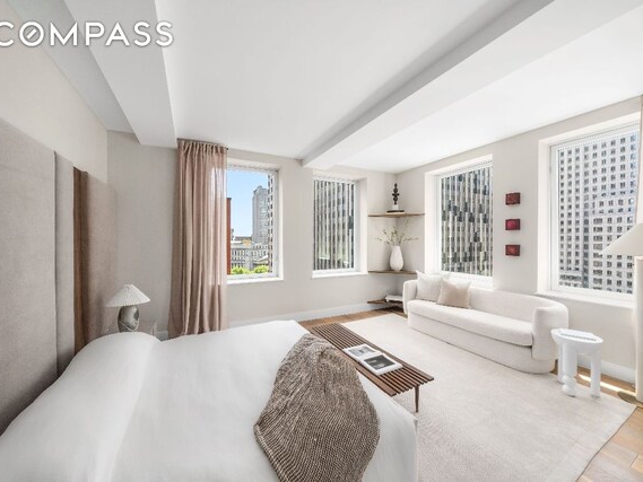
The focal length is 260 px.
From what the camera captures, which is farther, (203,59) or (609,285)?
(609,285)

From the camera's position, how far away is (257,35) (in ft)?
5.54

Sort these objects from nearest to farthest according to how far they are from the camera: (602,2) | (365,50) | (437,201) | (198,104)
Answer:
(602,2)
(365,50)
(198,104)
(437,201)

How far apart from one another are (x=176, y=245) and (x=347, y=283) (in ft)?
9.03

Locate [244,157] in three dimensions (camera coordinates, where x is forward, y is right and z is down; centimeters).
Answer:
(388, -112, -124)

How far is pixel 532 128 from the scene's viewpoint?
299 centimetres

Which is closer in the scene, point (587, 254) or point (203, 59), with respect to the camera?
point (203, 59)

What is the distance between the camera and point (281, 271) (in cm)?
417

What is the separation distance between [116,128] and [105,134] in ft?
0.48

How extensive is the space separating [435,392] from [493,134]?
3.09 metres

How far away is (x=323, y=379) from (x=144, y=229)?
3.09 m

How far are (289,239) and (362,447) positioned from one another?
3.34m

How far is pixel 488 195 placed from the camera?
373 cm

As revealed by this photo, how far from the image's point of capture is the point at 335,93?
233 centimetres

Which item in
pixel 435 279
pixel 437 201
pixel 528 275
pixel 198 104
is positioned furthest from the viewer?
pixel 437 201

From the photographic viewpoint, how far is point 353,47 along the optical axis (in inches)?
69.5

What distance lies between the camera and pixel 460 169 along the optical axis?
4.25m

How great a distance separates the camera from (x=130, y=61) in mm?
1724

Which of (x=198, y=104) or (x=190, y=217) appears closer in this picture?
(x=198, y=104)

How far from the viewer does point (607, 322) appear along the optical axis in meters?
2.44

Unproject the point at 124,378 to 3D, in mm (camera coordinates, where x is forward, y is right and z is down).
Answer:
(1315, -962, 678)

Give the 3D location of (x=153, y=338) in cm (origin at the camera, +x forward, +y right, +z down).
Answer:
(201, -126, 73)

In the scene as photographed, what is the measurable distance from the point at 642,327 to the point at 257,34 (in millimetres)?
3649
